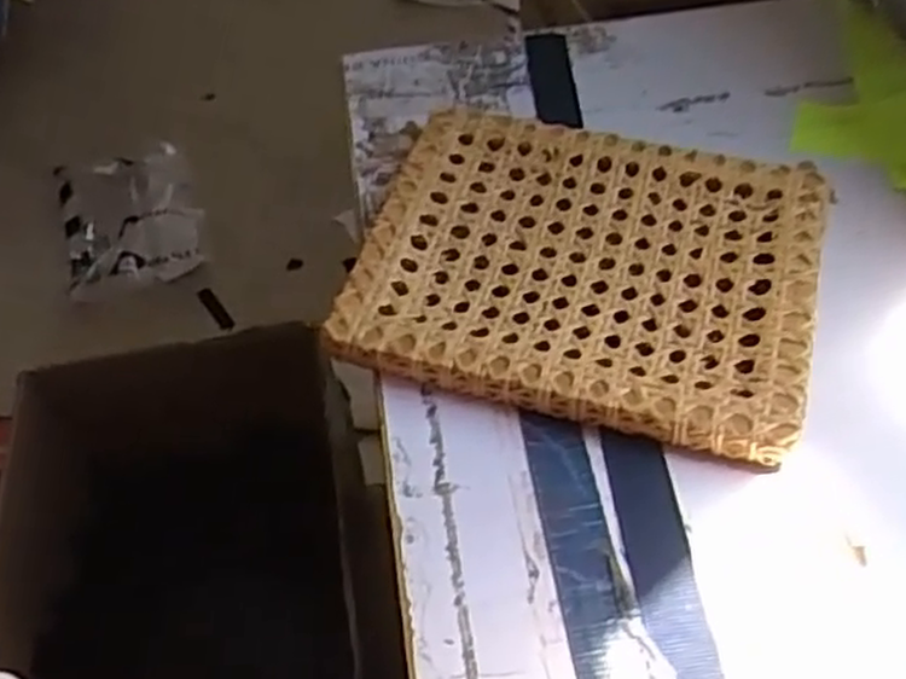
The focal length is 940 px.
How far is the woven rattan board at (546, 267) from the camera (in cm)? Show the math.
Edge pixels: (370, 225), (816, 327)
Physical size ≈ 33.2 cm
Size in pixels = √((816 - 370)² + (327 - 225)²) = 458 px
Distance = focal length × physical size / size in pixels = 940 × 33.2 / 458 = 68.1 cm
